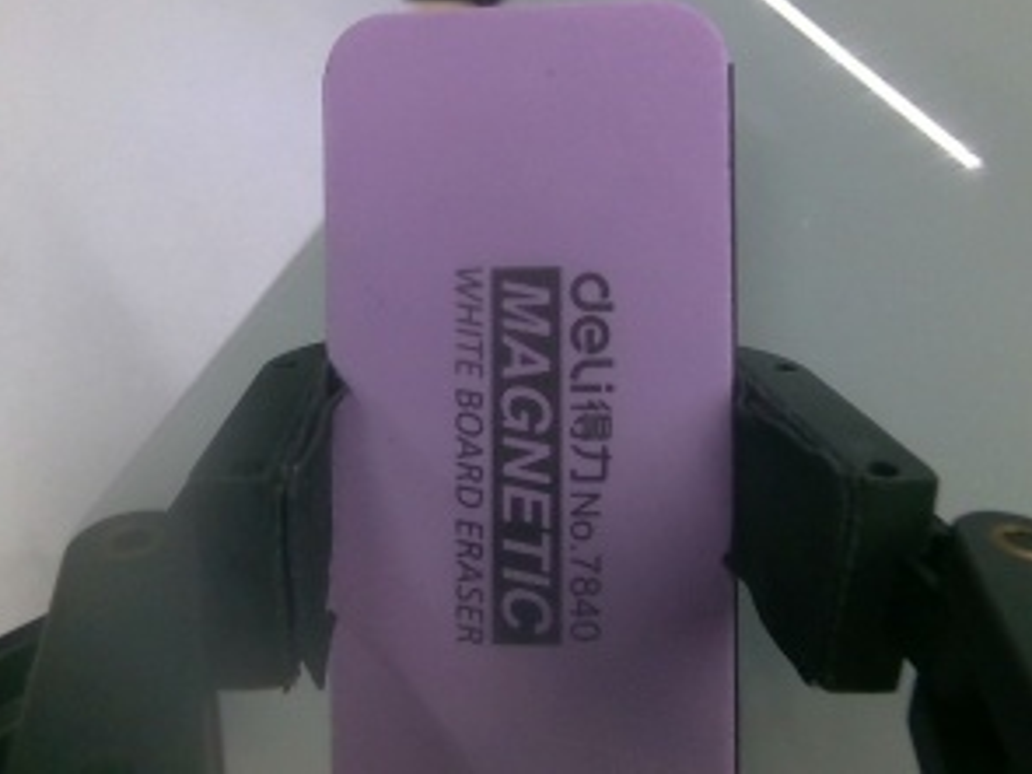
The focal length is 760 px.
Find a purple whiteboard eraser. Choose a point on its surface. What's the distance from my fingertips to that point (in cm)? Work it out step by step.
Where the fingertips would meet: pixel (516, 411), depth ≈ 11.2 cm
Purple whiteboard eraser: pixel (526, 124), depth ≈ 8.3 cm
Forward = object depth − fingertip depth = 8.3 − 11.2 = -2.9 cm
Right of the fingertips ≈ -0.1 cm
Down from the fingertips ≈ -3.4 cm
Straight-line distance = √(forward² + right² + down²) = √((-2.9)² + (-0.1)² + (-3.4)²) = 4.5 cm
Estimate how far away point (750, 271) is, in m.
0.125
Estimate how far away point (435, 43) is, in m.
0.085
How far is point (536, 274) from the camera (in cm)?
8.2
